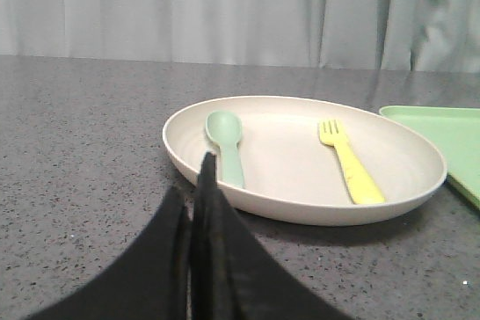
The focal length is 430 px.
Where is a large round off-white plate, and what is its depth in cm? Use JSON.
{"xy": [182, 147], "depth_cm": 37.5}
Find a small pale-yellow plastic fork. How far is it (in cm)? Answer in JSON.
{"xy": [350, 160], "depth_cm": 35.9}
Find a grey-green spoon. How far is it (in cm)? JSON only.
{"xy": [225, 143], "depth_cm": 38.3}
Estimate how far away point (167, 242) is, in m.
0.085
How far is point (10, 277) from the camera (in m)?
0.235
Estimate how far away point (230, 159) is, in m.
0.352
